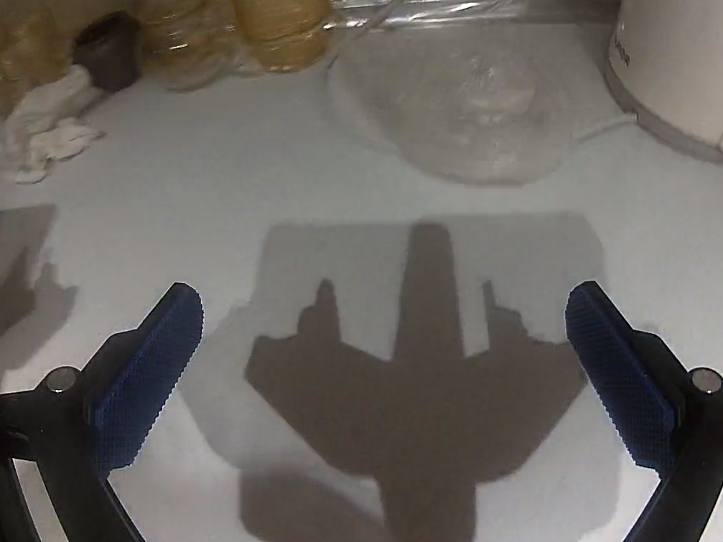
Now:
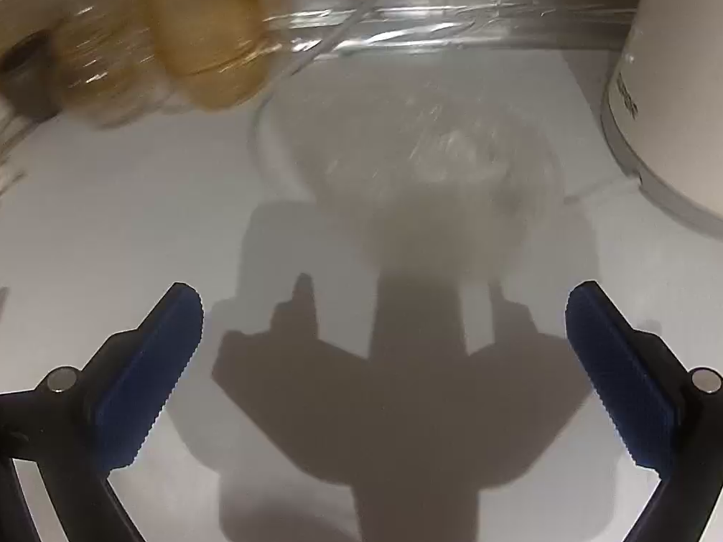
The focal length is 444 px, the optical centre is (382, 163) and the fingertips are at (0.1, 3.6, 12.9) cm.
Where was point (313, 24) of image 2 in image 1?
[363, 4]
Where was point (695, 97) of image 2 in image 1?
[673, 44]
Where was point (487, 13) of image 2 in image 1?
out of view
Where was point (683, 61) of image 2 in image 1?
[661, 17]
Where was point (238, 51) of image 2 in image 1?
[306, 24]
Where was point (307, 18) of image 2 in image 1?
out of view
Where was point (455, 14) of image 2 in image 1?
out of view
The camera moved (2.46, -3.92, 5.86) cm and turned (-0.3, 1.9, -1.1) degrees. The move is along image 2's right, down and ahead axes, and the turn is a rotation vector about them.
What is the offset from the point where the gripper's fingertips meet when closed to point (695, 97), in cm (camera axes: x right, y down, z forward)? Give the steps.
Match in image 1: (673, 44)
Lens distortion: too large to triangulate
Estimated depth ~ 16.7 cm
Right of the camera ~ 14.6 cm
Down from the camera ~ -3.1 cm
Offset = (right, down, depth) - fingertips = (14.6, -3.1, 16.7) - (0.1, 3.6, 12.9) = (14.5, -6.7, 3.8) cm
Between the fingers? no
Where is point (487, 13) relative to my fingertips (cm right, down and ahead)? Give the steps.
Match in image 1: out of view, so can't triangulate
Estimated depth ~ 30.9 cm
Right of the camera ~ 7.8 cm
Down from the camera ~ -11.0 cm
Offset = (right, down, depth) - fingertips = (7.8, -11.0, 30.9) - (0.1, 3.6, 12.9) = (7.7, -14.6, 18.0) cm
Between the fingers? no
